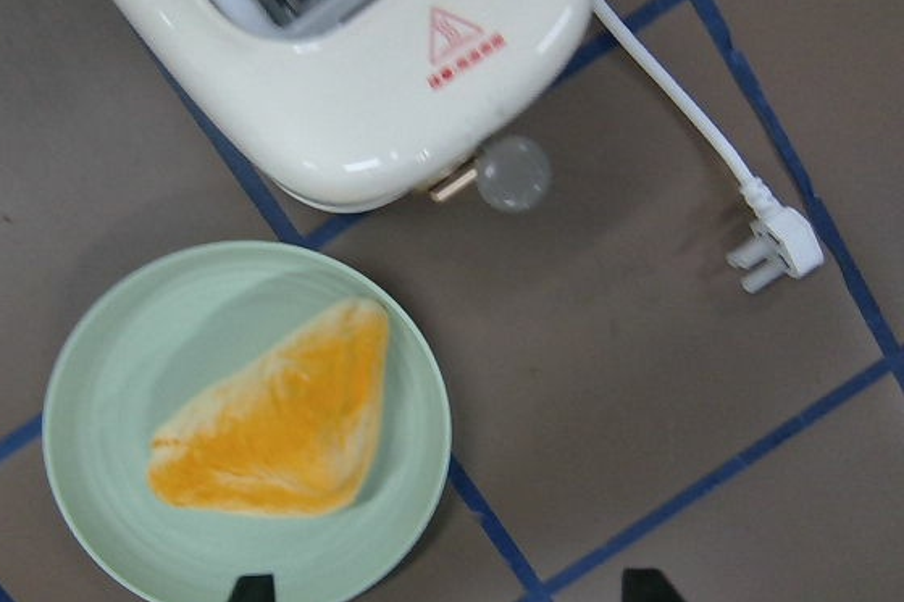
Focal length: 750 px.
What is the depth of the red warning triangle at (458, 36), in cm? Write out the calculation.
Physical span: about 1.4 cm
Endpoints: (430, 36), (478, 36)
Span in pixels = 478 - 430 = 48 px
Depth = focal length * physical span / span in pixels = 750 * 1.4 / 48 = 21.9 cm
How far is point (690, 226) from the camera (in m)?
0.390
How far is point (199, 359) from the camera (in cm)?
37.9
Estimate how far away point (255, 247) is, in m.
0.355
